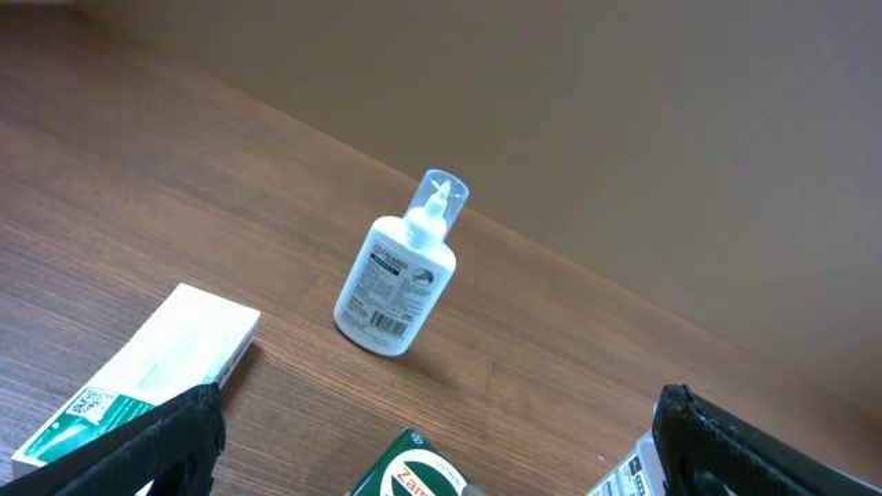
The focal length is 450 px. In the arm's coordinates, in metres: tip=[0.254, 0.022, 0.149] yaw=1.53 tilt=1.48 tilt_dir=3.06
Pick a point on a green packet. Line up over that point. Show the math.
Green packet: pixel (415, 474)
Spot straight below the gripper: below the picture
Error right in the picture ~ 0.053 m
Error up in the picture ~ 0.076 m
Picture right, in the arm's axes = (cos(yaw), sin(yaw)) = (cos(1.53), sin(1.53)) = (0.041, 0.999)
Picture up, in the arm's axes = (-sin(yaw), cos(yaw)) = (-0.999, 0.041)
Move = error right * picture right + error up * picture up = 0.053 * (0.041, 0.999) + 0.076 * (-0.999, 0.041) = (-0.074, 0.056) m
Goal = tip + move = (0.254, 0.022) + (-0.074, 0.056) = (0.180, 0.078) m
Length of the move = sqrt((-0.074)**2 + 0.056**2) = 0.093 m
Lined up already (within 0.02 m)? 0.093 >= 0.02, so no
